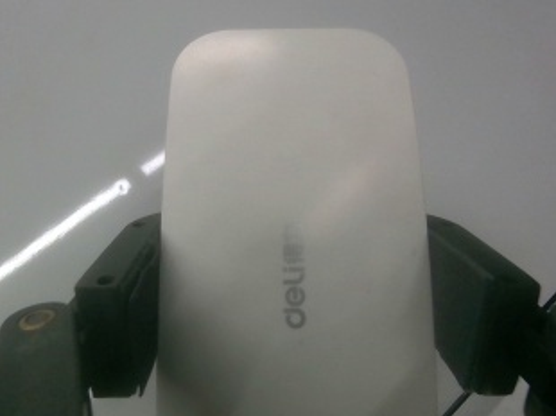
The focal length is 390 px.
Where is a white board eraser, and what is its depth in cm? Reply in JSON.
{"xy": [296, 330], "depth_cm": 8.4}
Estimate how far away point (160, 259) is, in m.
0.09
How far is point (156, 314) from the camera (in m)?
0.09
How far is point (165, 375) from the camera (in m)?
0.08
